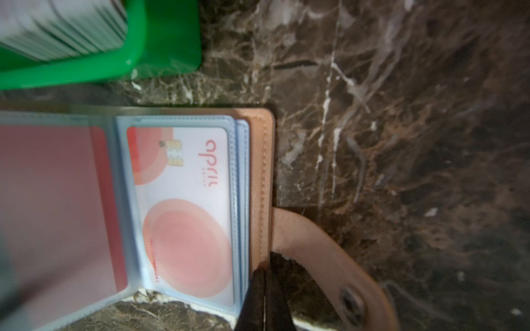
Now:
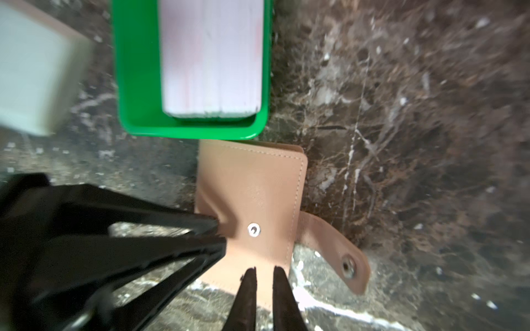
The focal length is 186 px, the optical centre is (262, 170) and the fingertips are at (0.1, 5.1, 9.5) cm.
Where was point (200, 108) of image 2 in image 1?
[25, 16]
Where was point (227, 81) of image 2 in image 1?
out of view
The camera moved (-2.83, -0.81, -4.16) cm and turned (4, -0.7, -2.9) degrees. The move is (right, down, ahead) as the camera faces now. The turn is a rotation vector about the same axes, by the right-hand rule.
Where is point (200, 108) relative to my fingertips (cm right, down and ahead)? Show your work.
In image 1: (25, 16)
Lens distortion: small
With the camera's turn undone = (25, 16) rotated by (-4, 0.7, 2.9) degrees = (51, 28)
Shift in x = 51 - 200 = -149 px
Pixels from centre = 51 - 262 = -211 px
Depth = (focal length * move right - pixels from centre * move ahead) / shift = (186 * (-2.83) - (-211) * (-4.16)) / (-149) = (-526.38 - 877.76) / (-149) = -1404.14 / (-149) = 9.4 cm
Right of the camera: about -3.1 cm
Down from the camera: about -2.9 cm
From the fingertips = (right, down, depth) - fingertips = (-3.1, -2.9, 9.4) - (0.1, 5.1, 9.5) = (-3.2, -8.0, -0.1) cm
Would closing now pinch that exact spot? no
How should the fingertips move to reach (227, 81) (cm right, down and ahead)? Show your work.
In image 1: out of view, so can't triangulate
Depth: about 8.7 cm
Right of the camera: about -1.6 cm
Down from the camera: about -3.8 cm
From the fingertips = (right, down, depth) - fingertips = (-1.6, -3.8, 8.7) - (0.1, 5.1, 9.5) = (-1.7, -8.9, -0.8) cm
Would closing now pinch that exact spot? no
